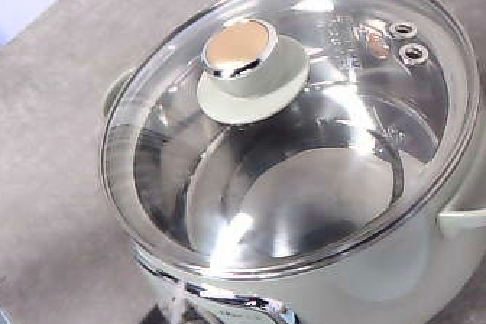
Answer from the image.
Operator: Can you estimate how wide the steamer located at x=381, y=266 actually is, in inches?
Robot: 9.2in.
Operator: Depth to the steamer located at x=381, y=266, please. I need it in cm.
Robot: 35.1cm.
